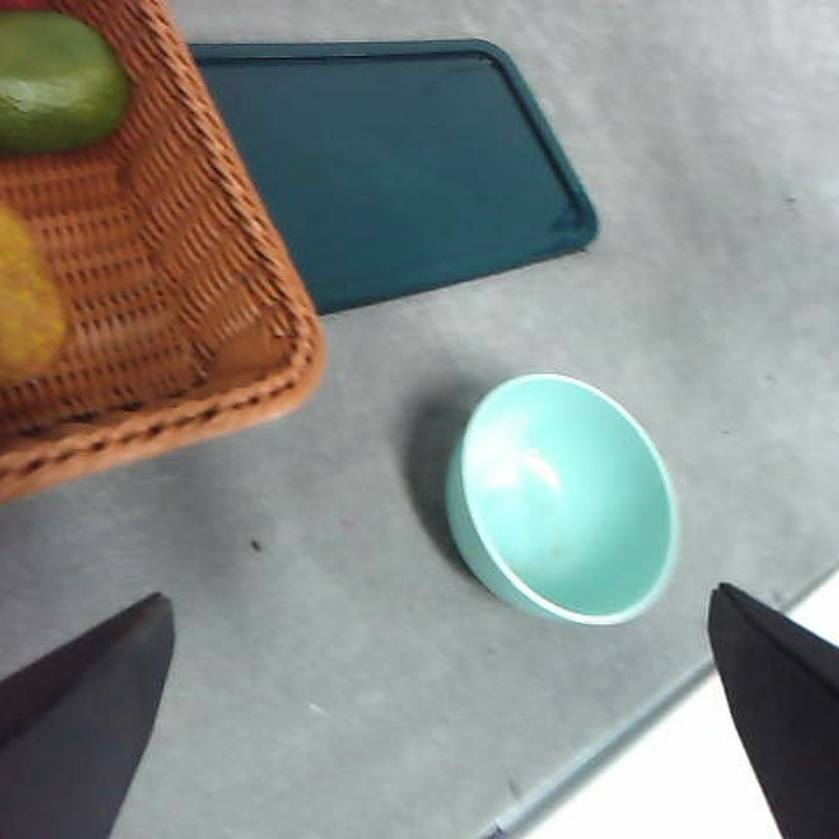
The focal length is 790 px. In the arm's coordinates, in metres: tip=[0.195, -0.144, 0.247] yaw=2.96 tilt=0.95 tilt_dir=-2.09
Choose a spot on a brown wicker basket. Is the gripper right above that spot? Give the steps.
Brown wicker basket: at (196, 336)
Where the gripper would land: (193, 767)
Error right in the image ≈ -0.031 m
Error up in the image ≈ 0.173 m
Image right, in the arm's axes = (cos(yaw), sin(yaw)) = (cos(2.96), sin(2.96)) = (-0.984, 0.181)
Image up, in the arm's axes = (-sin(yaw), cos(yaw)) = (-0.181, -0.984)
Move = error right · image right + error up · image up = -0.031 · (-0.984, 0.181) + 0.173 · (-0.181, -0.984) = (-0.001, -0.176) m
Target = tip + move = (0.195, -0.144) + (-0.001, -0.176) = (0.194, -0.320) m
Distance to move = √((-0.001)² + (-0.176)²) = 0.176 m
Lined up (within 0.02 m)? 0.176 ≥ 0.02, so no
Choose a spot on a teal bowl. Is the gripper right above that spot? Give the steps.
Teal bowl: at (561, 502)
Where the gripper would land: (193, 767)
Error right in the image ≈ 0.174 m
Error up in the image ≈ 0.140 m
Image right, in the arm's axes = (cos(yaw), sin(yaw)) = (cos(2.96), sin(2.96)) = (-0.984, 0.181)
Image up, in the arm's axes = (-sin(yaw), cos(yaw)) = (-0.181, -0.984)
Move = error right · image right + error up · image up = 0.174 · (-0.984, 0.181) + 0.140 · (-0.181, -0.984) = (-0.197, -0.106) m
Target = tip + move = (0.195, -0.144) + (-0.197, -0.106) = (-0.002, -0.250) m
Distance to move = √((-0.197)² + (-0.106)²) = 0.224 m
Lined up (within 0.02 m)? 0.224 ≥ 0.02, so no
